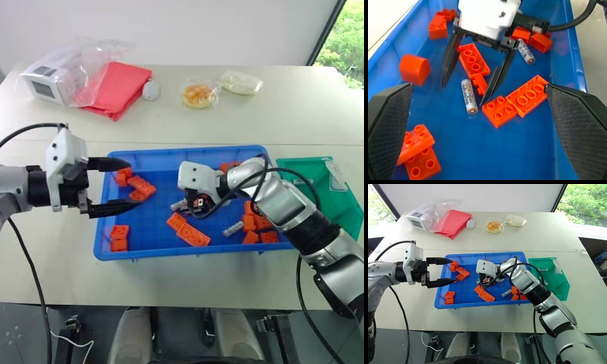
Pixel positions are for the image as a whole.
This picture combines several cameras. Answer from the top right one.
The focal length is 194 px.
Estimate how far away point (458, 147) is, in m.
0.206
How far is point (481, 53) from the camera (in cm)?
29.6
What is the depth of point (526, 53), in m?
0.274
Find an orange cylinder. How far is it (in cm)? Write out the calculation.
Location: (413, 68)
Opposite edges: (399, 65), (429, 74)
Size in pixels = √((429 − 399)² + (74 − 65)²) = 31 px
Actual size ≈ 4.2 cm
Depth = focal length × actual size ÷ size in pixels = 194 × 4.2 ÷ 31 = 26.3 cm
